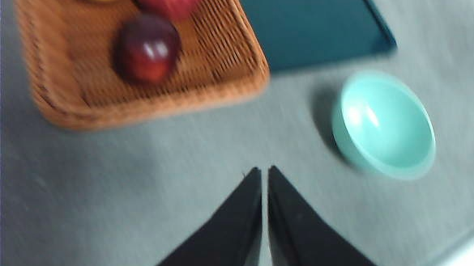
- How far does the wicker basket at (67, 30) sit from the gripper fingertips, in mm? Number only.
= 310
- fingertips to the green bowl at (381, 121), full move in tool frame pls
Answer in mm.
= 145 to the right; 130 down; 316 forward
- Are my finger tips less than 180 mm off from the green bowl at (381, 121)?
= no
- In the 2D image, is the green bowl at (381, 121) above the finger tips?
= yes
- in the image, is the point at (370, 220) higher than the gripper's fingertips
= no
